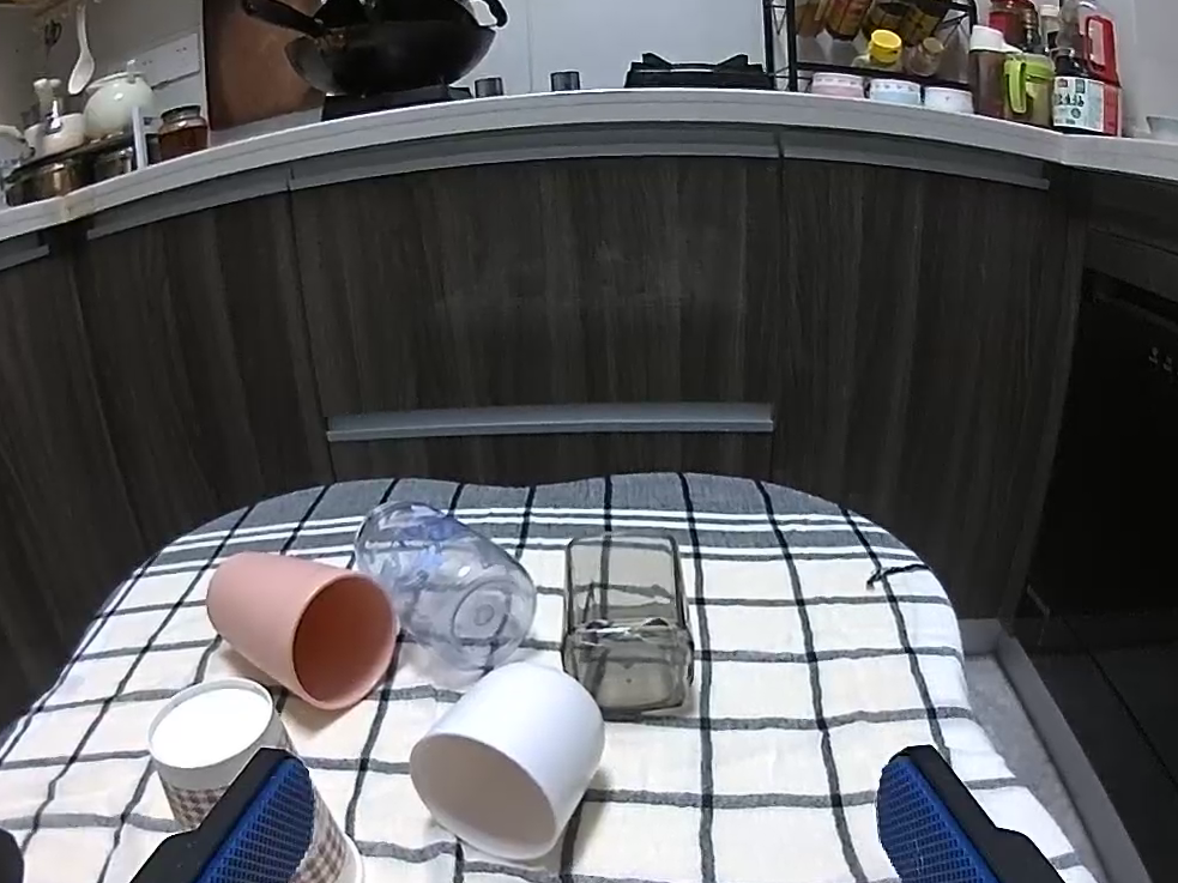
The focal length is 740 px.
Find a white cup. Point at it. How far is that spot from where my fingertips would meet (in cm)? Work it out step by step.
Where the fingertips would meet: at (600, 753), depth ≈ 12.9 cm
White cup: at (509, 761), depth ≈ 25.8 cm
Forward = object depth - fingertip depth = 25.8 - 12.9 = 12.9 cm
Right of the fingertips ≈ -3.2 cm
Down from the fingertips ≈ 4.0 cm
Total distance = √(forward² + right² + down²) = √(12.9² + (-3.2)² + 4.0²) = 13.9 cm
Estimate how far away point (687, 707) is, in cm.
36.7
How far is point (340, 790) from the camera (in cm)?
32.2
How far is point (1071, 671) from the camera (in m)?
0.818
